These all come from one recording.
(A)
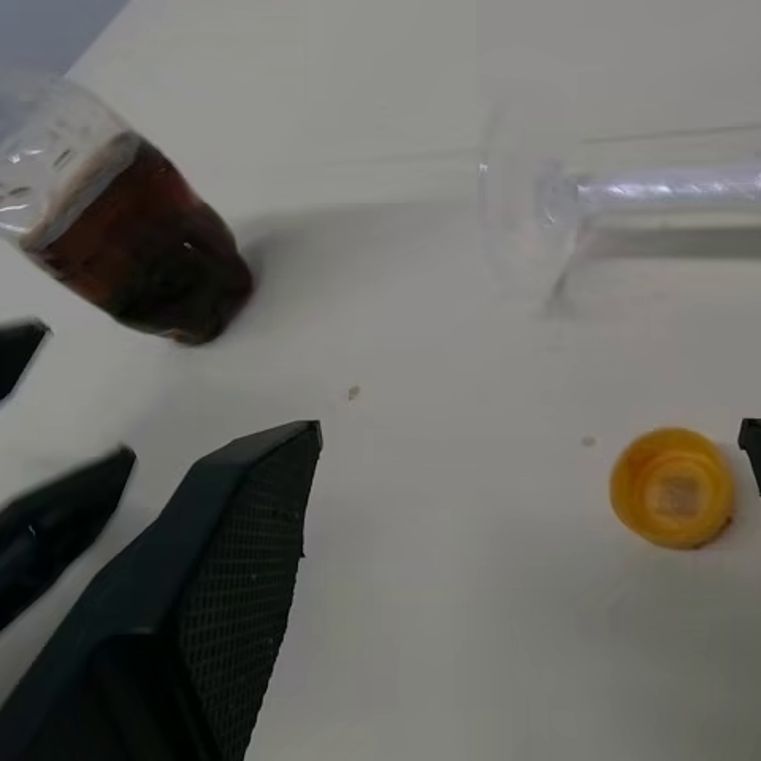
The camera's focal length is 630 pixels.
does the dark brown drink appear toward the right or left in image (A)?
left
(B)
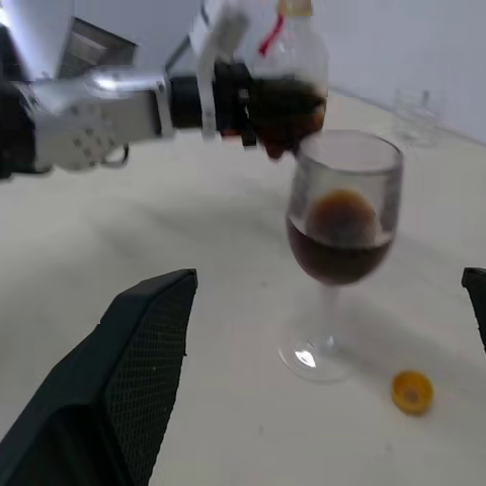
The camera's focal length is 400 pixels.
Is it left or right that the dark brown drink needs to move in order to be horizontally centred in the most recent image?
left
